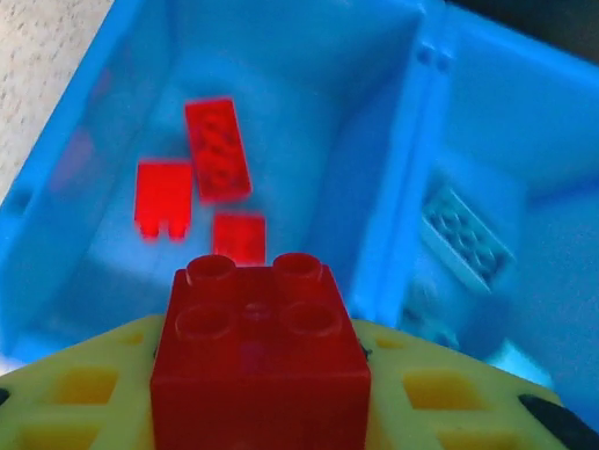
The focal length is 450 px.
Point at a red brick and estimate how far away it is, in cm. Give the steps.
Location: (257, 347)
Edge pixels: (156, 354), (364, 354)
Span in pixels = 364 - 156 = 208 px
Physical span: about 3.0 cm
Distance from the camera = focal length * physical span / span in pixels = 450 * 3.0 / 208 = 6.5 cm
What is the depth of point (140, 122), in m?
0.288
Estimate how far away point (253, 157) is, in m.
0.308
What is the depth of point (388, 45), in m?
0.256
